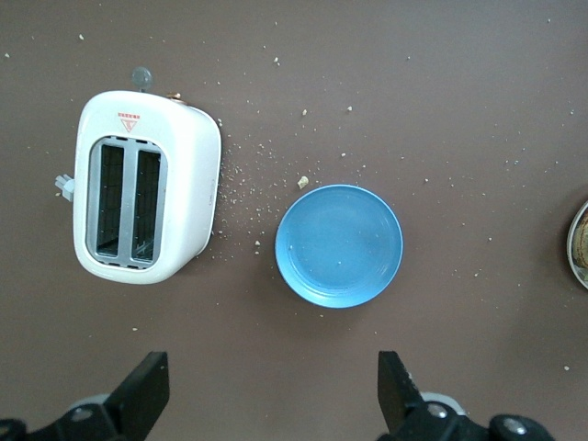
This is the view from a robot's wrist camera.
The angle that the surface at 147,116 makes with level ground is 4°.
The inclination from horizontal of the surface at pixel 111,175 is 71°.
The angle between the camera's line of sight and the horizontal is 80°.
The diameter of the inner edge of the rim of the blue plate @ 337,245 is 18.5 centimetres.
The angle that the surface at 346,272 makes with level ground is 3°.
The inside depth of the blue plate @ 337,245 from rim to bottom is 1.9 centimetres.
